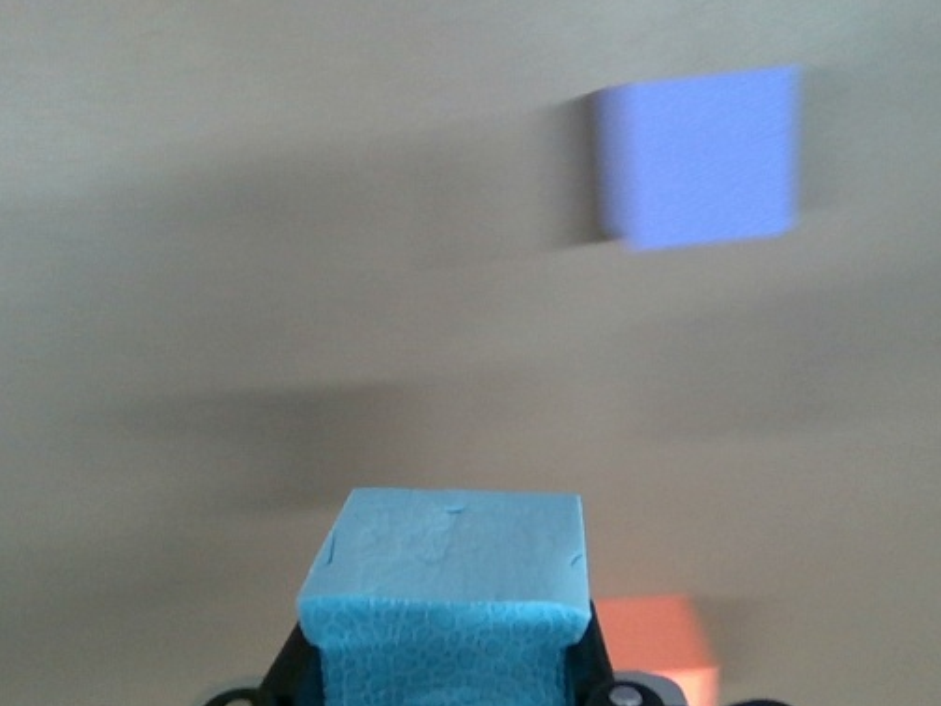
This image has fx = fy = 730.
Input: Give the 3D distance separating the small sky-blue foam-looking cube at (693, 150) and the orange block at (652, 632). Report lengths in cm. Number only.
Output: 25
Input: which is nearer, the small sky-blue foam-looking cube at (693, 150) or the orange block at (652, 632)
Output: small sky-blue foam-looking cube
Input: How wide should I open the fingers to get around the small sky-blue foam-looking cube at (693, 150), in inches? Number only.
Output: 2
